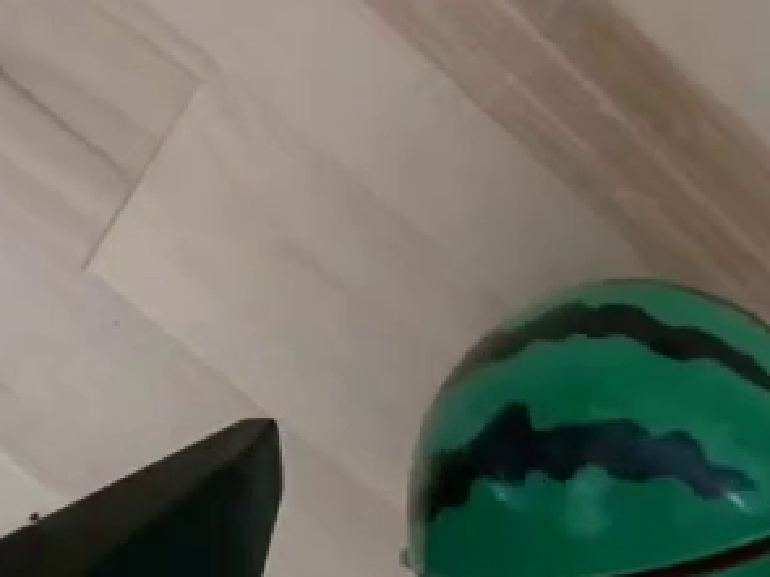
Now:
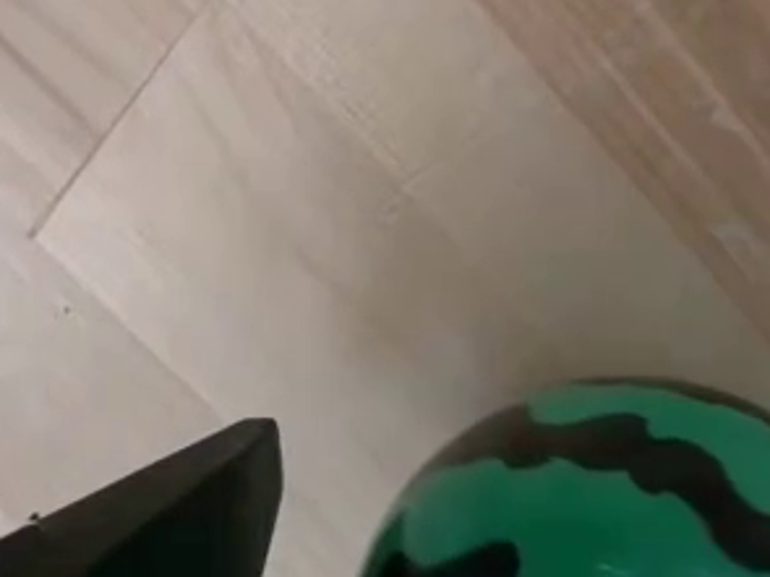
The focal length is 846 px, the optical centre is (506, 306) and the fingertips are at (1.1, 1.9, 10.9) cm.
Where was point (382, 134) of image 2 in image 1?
[354, 153]
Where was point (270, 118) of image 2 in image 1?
[265, 153]
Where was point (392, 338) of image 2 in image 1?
[378, 310]
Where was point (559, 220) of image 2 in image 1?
[495, 198]
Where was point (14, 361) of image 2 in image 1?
[77, 373]
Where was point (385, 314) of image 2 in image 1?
[370, 292]
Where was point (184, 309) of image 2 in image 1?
[211, 311]
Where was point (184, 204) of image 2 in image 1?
[203, 227]
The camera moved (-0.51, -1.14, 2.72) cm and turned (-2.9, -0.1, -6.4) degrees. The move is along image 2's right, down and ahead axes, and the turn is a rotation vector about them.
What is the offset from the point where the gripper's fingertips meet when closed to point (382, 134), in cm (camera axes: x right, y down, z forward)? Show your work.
In image 1: (354, 153)
Lens distortion: small
With the camera's turn undone = (354, 153) rotated by (2.9, 0.1, 6.4) degrees = (374, 92)
Shift in y = 92 - 134 = -42 px
Pixels from centre = 92 - 306 = -214 px
Depth = (focal length * move down - pixels from centre * move ahead) / shift = (846 * (-1.14) - (-214) * 2.72) / (-42) = (-964.44 - (-582.08)) / (-42) = -382.36 / (-42) = 9.1 cm
Right of the camera = (x - centre x) * depth / focal length = (382 - 506) * 9.1 / 846 = -1.3 cm
Down from the camera = (y - centre y) * depth / focal length = (134 - 306) * 9.1 / 846 = -1.9 cm
From the fingertips = (right, down, depth) - fingertips = (-1.3, -1.9, 9.1) - (1.1, 1.9, 10.9) = (-2.4, -3.8, -1.8) cm
Between the fingers? no
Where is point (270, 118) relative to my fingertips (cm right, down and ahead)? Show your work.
In image 1: (265, 153)
Lens distortion: small
With the camera's turn undone = (265, 153) rotated by (2.9, 0.1, 6.4) degrees = (285, 82)
Shift in y = 82 - 118 = -36 px
Pixels from centre = 82 - 306 = -224 px
Depth = (focal length * move down - pixels from centre * move ahead) / shift = (846 * (-1.14) - (-224) * 2.72) / (-36) = (-964.44 - (-609.28)) / (-36) = -355.16 / (-36) = 9.9 cm
Right of the camera = (x - centre x) * depth / focal length = (270 - 506) * 9.9 / 846 = -2.8 cm
Down from the camera = (y - centre y) * depth / focal length = (118 - 306) * 9.9 / 846 = -2.2 cm
From the fingertips = (right, down, depth) - fingertips = (-2.8, -2.2, 9.9) - (1.1, 1.9, 10.9) = (-3.9, -4.1, -1.0) cm
Between the fingers? no
